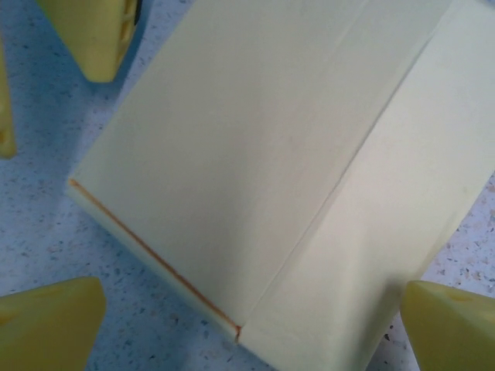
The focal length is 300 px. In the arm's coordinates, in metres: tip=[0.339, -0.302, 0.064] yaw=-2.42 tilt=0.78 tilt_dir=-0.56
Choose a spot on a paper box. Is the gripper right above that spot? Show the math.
Paper box: pixel (296, 154)
Where the gripper would land: (257, 294)
Error right in the image ≈ 0.015 m
Error up in the image ≈ 0.046 m
Image right, in the arm's axes = (cos(yaw), sin(yaw)) = (cos(-2.42), sin(-2.42)) = (-0.751, -0.661)
Image up, in the arm's axes = (-sin(yaw), cos(yaw)) = (0.661, -0.751)
Move = error right × image right + error up × image up = 0.015 × (-0.751, -0.661) + 0.046 × (0.661, -0.751) = (0.019, -0.044) m
Target = tip + move = (0.339, -0.302) + (0.019, -0.044) = (0.358, -0.346) m
Distance to move = √(0.019² + (-0.044)²) = 0.048 m
Lined up (within 0.02 m)? 0.048 ≥ 0.02, so no
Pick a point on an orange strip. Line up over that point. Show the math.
Orange strip: pixel (73, 182)
Where the gripper would land: (257, 294)
Error right in the image ≈ -0.084 m
Error up in the image ≈ 0.044 m
Image right, in the arm's axes = (cos(yaw), sin(yaw)) = (cos(-2.42), sin(-2.42)) = (-0.751, -0.661)
Image up, in the arm's axes = (-sin(yaw), cos(yaw)) = (0.661, -0.751)
Move = error right × image right + error up × image up = -0.084 × (-0.751, -0.661) + 0.044 × (0.661, -0.751) = (0.092, 0.022) m
Target = tip + move = (0.339, -0.302) + (0.092, 0.022) = (0.431, -0.280) m
Distance to move = √(0.092² + 0.022²) = 0.095 m
Lined up already (within 0.02 m)? 0.095 ≥ 0.02, so no
